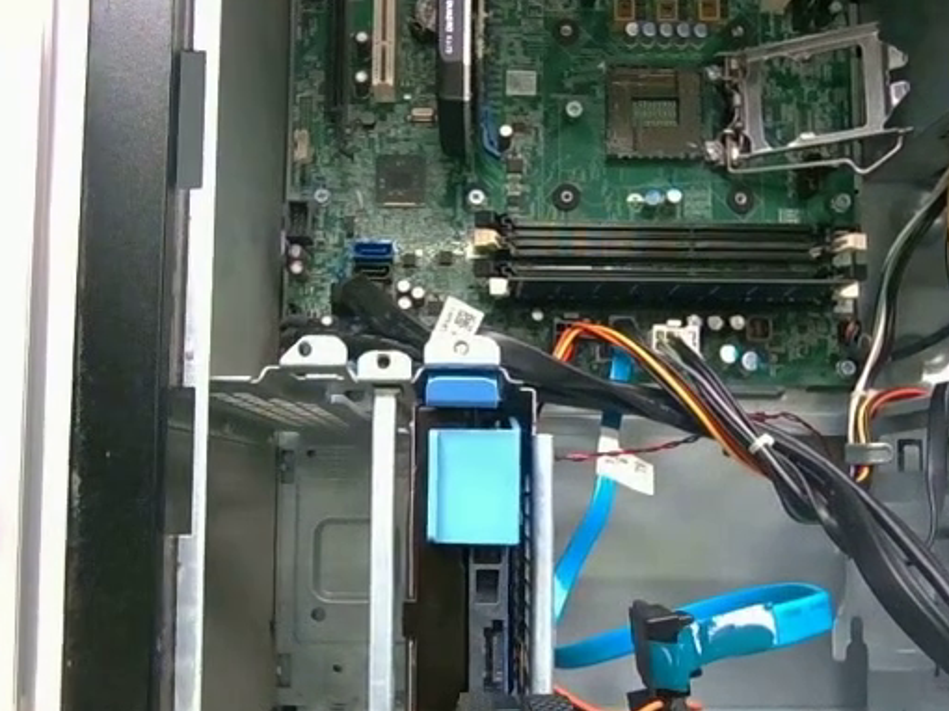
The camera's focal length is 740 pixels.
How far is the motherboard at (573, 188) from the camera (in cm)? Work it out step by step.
True span ≈ 24.2 cm
Opposite edges: (291, 188), (855, 188)
Span in pixels = 855 − 291 = 564 px
Depth = focal length × true span / span in pixels = 740 × 24.2 / 564 = 31.8 cm
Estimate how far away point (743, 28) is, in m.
0.318
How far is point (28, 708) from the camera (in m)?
0.324
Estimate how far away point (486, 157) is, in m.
0.317
